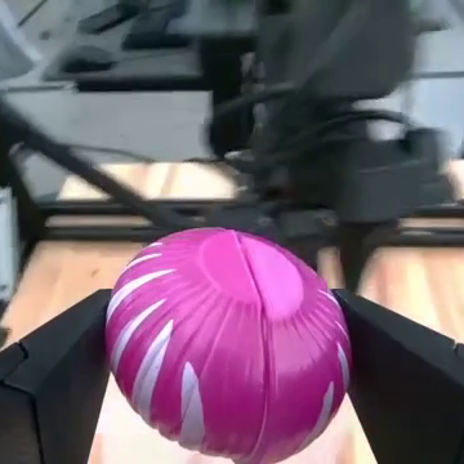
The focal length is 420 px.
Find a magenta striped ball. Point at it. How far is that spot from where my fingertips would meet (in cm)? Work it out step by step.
Where the fingertips would meet: pixel (230, 308), depth ≈ 10.9 cm
Magenta striped ball: pixel (228, 347), depth ≈ 7.9 cm
Ahead = object depth - fingertip depth = 7.9 - 10.9 = -3.0 cm
Right of the fingertips ≈ -0.3 cm
Down from the fingertips ≈ 0.2 cm
Distance = √(ahead² + right² + down²) = √((-3.0)² + (-0.3)² + 0.2²) = 3.0 cm
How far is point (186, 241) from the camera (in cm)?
10.0
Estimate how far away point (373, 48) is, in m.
0.205
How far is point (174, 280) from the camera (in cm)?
8.9
